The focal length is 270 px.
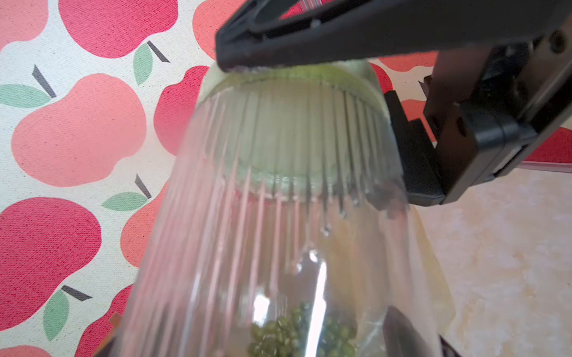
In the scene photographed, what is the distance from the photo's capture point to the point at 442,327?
0.431m

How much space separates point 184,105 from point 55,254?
0.300 meters

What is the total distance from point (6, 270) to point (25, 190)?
10.3cm

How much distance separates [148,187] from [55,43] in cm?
24.6

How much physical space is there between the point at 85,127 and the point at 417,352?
1.649ft

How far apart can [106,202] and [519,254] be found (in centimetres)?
66.7

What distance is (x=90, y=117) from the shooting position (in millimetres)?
415

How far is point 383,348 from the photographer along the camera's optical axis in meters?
0.064

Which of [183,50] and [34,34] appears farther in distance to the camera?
[183,50]

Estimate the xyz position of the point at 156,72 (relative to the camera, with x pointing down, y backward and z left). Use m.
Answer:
(-0.181, -0.470, 0.233)

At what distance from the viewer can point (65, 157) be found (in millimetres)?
398

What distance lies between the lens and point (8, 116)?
354mm

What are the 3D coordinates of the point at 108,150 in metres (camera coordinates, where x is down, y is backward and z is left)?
(-0.044, -0.434, 0.293)

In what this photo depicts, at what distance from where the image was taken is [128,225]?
18.08 inches

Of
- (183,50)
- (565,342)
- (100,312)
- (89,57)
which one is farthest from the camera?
(183,50)

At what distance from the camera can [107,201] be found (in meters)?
0.437

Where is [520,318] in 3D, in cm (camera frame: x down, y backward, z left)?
(17.8, -39.8, -32.2)

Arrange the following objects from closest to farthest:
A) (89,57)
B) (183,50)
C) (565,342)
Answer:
(565,342), (89,57), (183,50)

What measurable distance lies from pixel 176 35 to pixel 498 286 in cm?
66.5

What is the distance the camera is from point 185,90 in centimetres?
50.5

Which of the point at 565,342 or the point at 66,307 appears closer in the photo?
the point at 565,342

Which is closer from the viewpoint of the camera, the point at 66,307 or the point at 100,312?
the point at 66,307

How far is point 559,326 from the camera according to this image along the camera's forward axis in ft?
1.228
